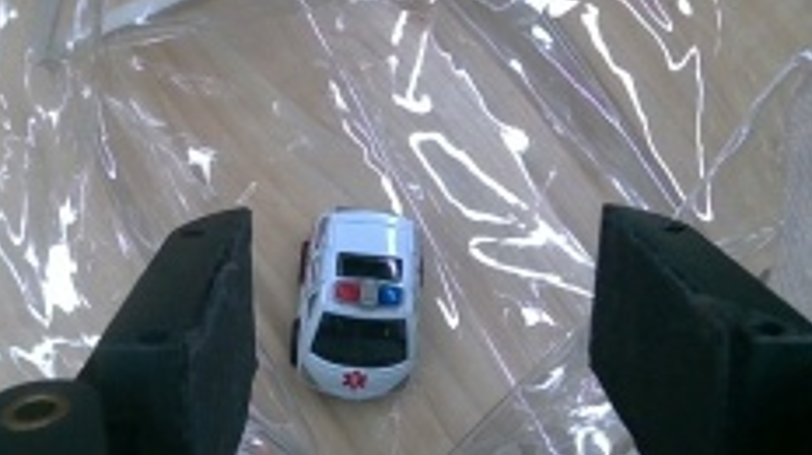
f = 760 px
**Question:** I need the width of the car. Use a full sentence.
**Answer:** A gripper closing on the car needs an opening of about 0.036 m.

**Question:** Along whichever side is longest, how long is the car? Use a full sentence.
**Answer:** The overall length of the car works out to 0.060 m.

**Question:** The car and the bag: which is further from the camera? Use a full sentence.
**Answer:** Seen from the camera, of the car and the bag the further one is the bag.

